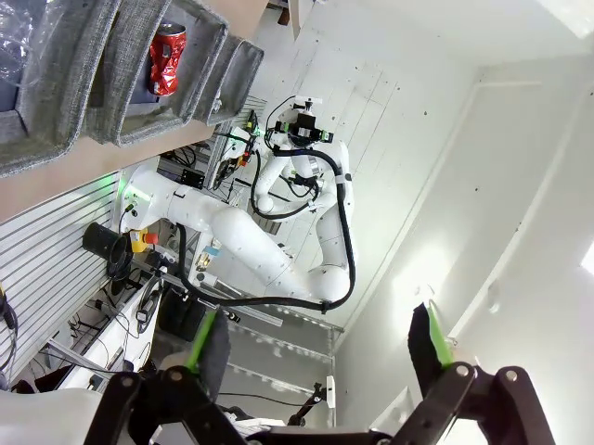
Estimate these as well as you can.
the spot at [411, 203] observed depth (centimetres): 377
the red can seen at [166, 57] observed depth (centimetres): 47
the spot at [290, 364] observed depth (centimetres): 364
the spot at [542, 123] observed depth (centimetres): 201
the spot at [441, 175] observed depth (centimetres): 347
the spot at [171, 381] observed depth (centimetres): 9
